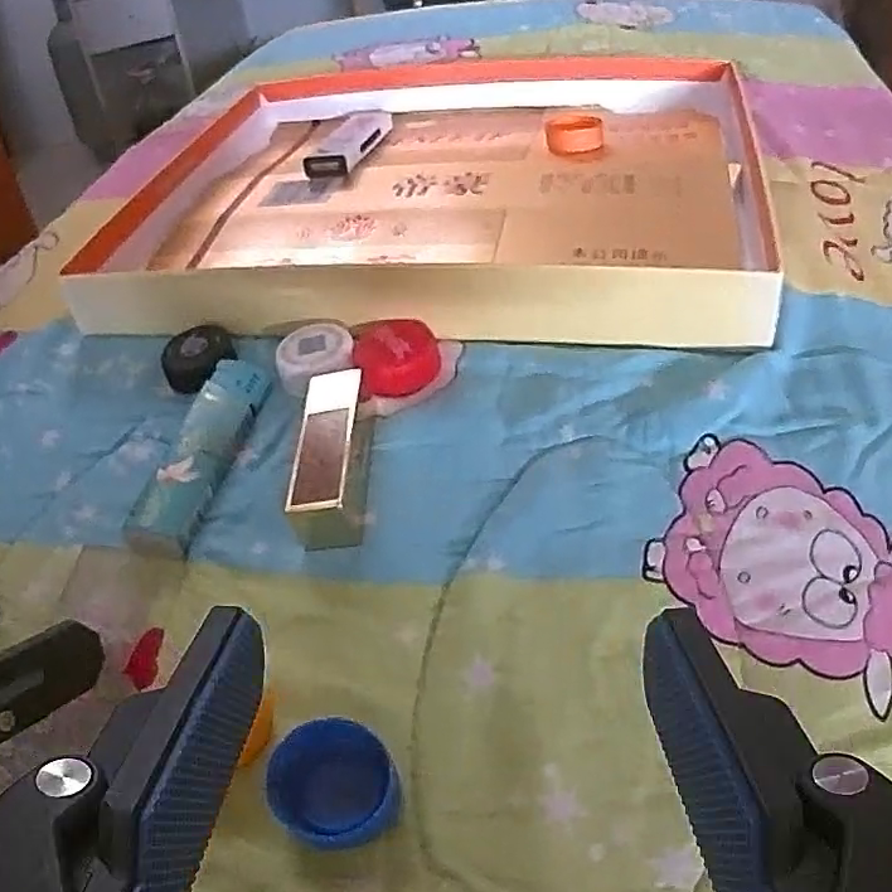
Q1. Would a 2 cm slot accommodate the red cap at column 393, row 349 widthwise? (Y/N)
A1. N

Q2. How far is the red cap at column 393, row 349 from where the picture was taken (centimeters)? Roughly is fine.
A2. 27 cm

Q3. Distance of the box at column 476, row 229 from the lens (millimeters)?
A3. 339 mm

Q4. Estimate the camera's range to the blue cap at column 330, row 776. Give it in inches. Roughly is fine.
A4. 7 in

